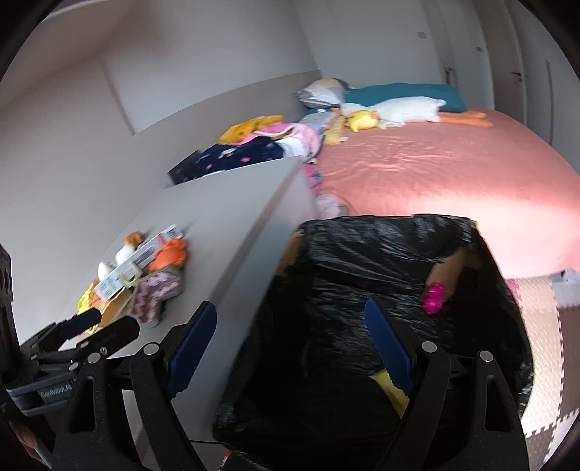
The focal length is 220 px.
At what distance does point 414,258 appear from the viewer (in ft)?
1.140

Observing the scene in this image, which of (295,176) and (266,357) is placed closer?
(266,357)

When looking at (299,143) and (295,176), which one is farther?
(299,143)

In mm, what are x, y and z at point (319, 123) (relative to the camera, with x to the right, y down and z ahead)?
(184, -780, 1275)

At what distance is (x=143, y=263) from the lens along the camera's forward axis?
0.899 feet

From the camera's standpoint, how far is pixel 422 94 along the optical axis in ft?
3.810

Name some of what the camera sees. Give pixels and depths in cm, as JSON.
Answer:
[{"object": "bin", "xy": [380, 290], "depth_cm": 42.0}, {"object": "pink scrap", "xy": [433, 292], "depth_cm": 36.2}]

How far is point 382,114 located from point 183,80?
46.98 inches

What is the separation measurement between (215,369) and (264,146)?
596mm

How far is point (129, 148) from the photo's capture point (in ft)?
1.646

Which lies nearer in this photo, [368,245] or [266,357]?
[266,357]

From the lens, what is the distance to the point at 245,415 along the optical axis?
0.633 feet

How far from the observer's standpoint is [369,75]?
201.9cm

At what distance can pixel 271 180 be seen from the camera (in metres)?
0.369

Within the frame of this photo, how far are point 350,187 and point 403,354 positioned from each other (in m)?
0.791

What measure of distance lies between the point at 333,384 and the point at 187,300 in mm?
306

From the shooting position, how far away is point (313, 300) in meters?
0.412

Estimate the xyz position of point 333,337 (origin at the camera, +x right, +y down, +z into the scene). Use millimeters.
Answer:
(86, 186, 412)
